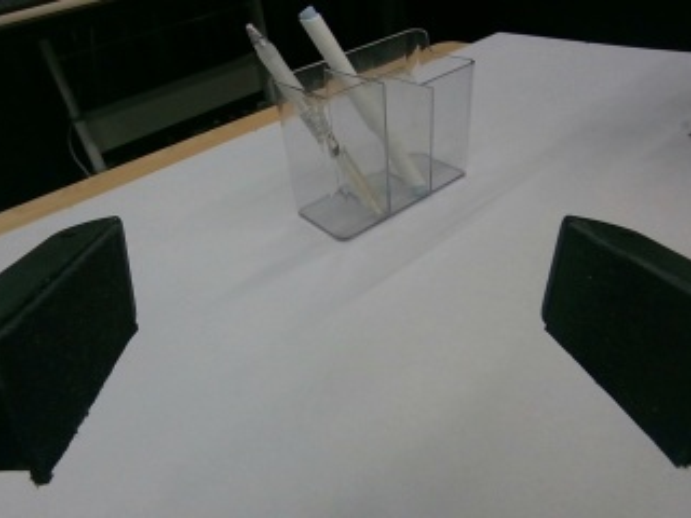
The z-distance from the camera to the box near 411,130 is 30.9 cm.
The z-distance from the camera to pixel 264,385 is 22.9 cm.
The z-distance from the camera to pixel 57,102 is 146.1 cm.
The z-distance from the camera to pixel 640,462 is 18.6 cm.
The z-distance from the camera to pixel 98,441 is 20.9 cm.
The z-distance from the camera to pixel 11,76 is 138.0 cm.
